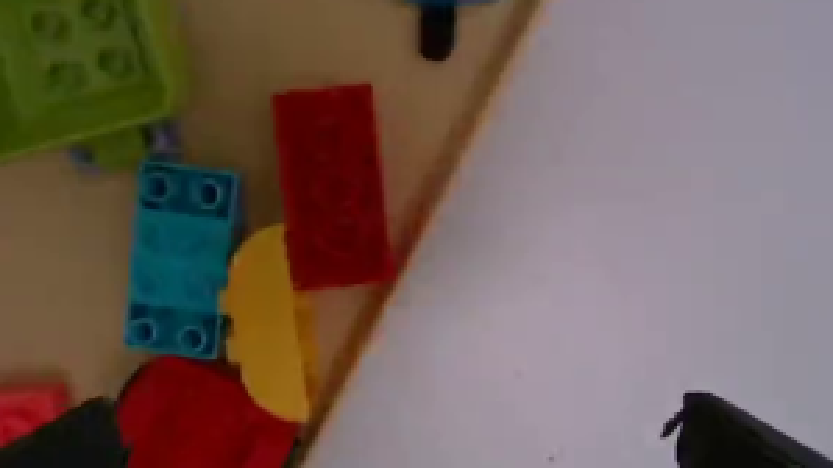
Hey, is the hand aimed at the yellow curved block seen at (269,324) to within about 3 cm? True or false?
false
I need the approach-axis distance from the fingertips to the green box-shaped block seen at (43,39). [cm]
roughly 11.1 cm
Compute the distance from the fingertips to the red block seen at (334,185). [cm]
roughly 10.4 cm
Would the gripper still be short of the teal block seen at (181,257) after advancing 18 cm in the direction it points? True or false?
false
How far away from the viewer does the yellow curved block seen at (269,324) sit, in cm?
roughly 18.2 cm
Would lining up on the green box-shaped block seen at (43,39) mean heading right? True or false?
false
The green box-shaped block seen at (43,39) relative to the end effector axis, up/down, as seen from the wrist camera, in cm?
4.6 cm up
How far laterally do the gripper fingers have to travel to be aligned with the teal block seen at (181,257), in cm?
7.2 cm to the left
